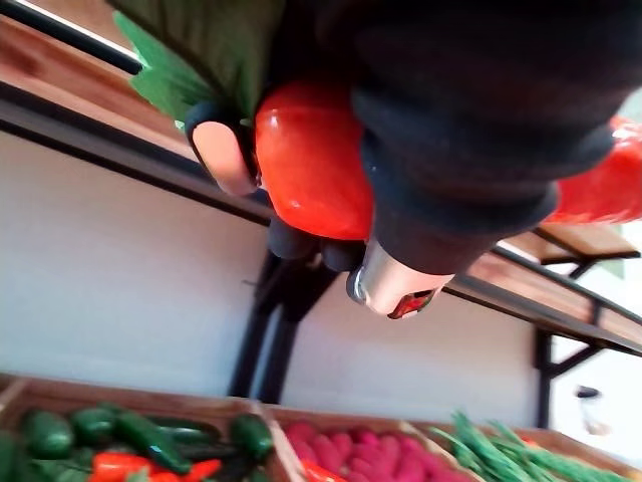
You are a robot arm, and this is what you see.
(1) Looking at this photo, what's the depth of pixel 426,111? [meters]
Solution: 0.059 meters
(2) If you measured straight from pixel 587,217 to pixel 426,111 with a ruler, what would you get? [meters]
Solution: 0.128 meters
(3) Tell me which of pixel 587,217 and pixel 290,175 sits nearer to the lens.
Solution: pixel 290,175
(4) i need the depth for pixel 311,98
[meters]
Solution: 0.090 meters
(5) Quick one: depth of pixel 471,454? [meters]
Solution: 0.679 meters
